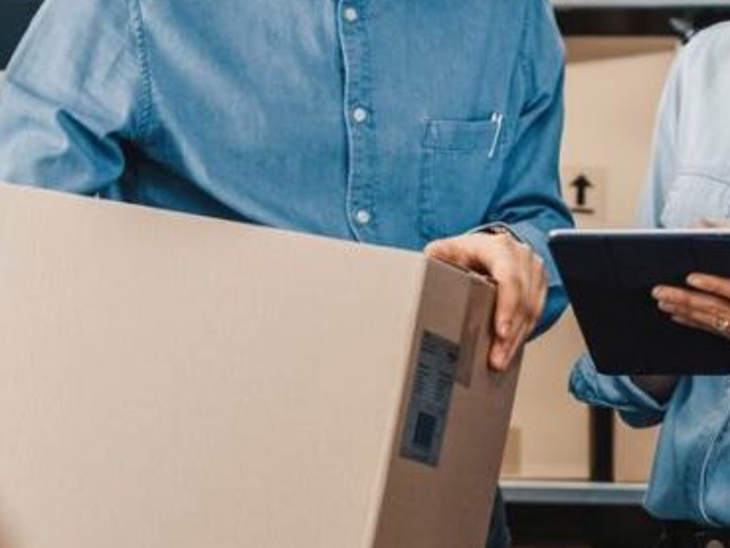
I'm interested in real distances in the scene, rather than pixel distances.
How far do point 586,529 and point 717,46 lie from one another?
181cm

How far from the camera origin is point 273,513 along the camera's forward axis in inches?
46.5

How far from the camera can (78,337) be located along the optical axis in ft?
4.00

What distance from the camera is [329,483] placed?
1.18 metres

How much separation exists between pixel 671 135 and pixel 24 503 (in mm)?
808

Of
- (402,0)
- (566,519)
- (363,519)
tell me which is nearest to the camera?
(363,519)

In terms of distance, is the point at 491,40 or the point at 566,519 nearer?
the point at 491,40

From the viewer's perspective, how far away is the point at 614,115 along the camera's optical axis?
3099 mm

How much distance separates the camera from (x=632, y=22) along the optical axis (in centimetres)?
350

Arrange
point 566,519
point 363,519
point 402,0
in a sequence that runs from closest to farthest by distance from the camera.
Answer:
point 363,519
point 402,0
point 566,519

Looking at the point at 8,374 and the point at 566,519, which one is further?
the point at 566,519

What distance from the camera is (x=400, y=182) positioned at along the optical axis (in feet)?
4.50

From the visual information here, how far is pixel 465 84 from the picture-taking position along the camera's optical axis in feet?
4.63

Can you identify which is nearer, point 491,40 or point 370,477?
point 370,477

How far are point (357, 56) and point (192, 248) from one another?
23 centimetres

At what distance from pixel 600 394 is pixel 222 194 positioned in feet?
1.72

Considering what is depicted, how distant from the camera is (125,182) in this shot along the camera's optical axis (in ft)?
4.61

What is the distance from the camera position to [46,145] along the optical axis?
1.32 m

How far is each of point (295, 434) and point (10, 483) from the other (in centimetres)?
18

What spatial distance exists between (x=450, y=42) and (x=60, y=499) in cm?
42

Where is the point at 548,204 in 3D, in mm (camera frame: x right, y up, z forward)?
(132, 50, 1472)

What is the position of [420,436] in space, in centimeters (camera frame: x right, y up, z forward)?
(3, -9, 120)

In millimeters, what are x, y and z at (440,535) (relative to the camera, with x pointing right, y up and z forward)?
(46, -159, 1254)
